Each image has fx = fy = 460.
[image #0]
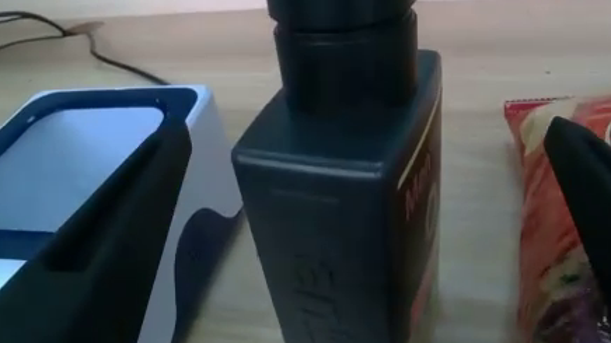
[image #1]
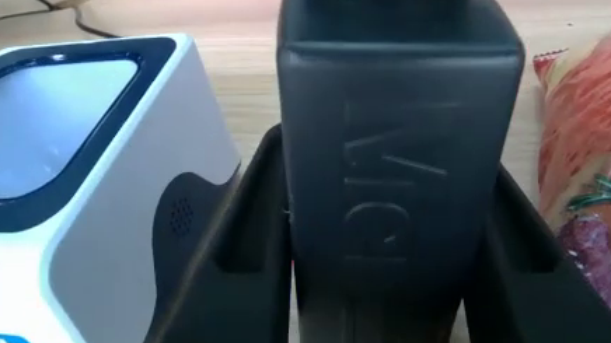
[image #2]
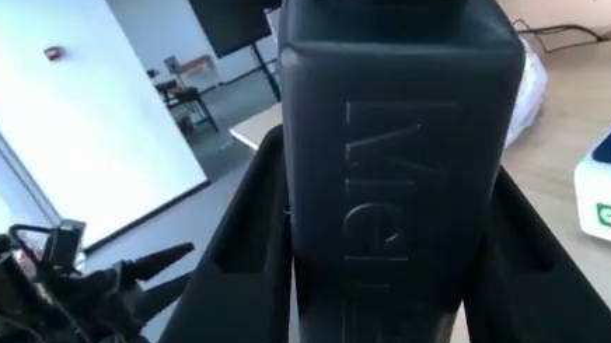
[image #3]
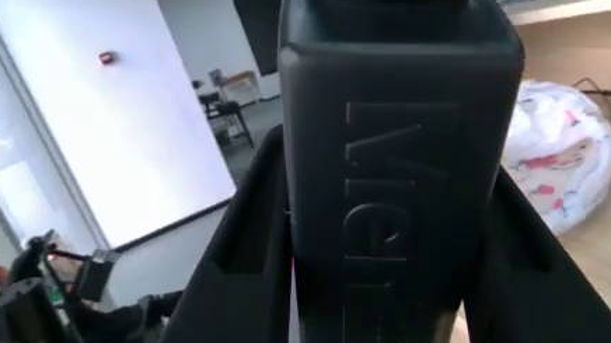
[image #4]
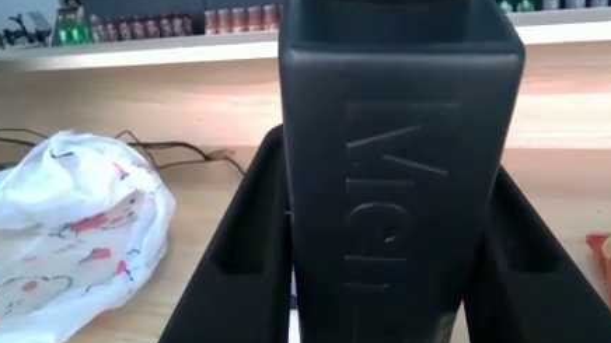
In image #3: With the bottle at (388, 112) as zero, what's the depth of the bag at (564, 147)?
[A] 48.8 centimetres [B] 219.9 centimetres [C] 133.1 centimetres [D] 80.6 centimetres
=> [A] 48.8 centimetres
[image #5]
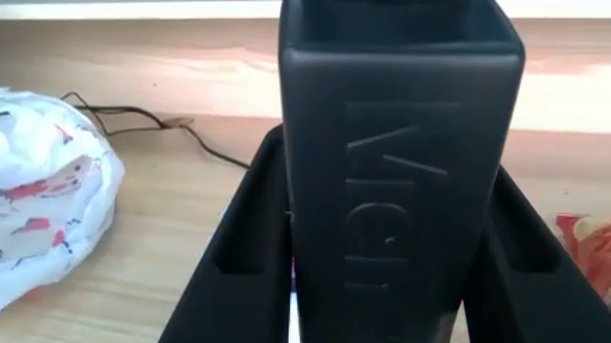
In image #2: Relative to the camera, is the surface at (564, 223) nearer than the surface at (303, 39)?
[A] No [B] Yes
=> [A] No
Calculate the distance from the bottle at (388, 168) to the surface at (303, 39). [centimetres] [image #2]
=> 2.4 centimetres
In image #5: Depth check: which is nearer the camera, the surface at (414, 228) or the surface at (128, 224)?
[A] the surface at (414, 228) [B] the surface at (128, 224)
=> [A] the surface at (414, 228)
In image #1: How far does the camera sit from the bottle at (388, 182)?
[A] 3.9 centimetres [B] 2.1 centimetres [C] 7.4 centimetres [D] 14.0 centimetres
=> [C] 7.4 centimetres
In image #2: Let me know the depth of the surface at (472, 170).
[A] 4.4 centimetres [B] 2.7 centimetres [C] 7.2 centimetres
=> [C] 7.2 centimetres
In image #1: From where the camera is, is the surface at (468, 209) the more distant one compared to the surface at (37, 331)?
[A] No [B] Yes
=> [A] No
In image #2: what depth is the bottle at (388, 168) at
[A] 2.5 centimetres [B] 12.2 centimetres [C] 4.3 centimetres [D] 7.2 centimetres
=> [D] 7.2 centimetres
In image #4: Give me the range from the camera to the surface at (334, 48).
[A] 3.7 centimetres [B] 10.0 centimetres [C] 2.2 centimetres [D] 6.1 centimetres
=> [D] 6.1 centimetres
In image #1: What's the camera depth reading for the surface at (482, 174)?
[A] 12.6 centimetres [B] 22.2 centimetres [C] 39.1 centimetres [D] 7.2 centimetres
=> [D] 7.2 centimetres
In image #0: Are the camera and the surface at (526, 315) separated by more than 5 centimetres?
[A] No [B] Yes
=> [B] Yes
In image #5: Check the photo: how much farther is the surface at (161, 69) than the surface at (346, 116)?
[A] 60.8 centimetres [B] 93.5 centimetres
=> [A] 60.8 centimetres
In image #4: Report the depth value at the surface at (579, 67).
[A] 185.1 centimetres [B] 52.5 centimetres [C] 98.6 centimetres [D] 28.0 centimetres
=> [B] 52.5 centimetres
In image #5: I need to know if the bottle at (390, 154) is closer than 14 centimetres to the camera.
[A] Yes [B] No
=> [A] Yes
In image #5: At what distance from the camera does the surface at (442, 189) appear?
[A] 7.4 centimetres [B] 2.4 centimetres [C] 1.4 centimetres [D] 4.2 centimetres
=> [A] 7.4 centimetres
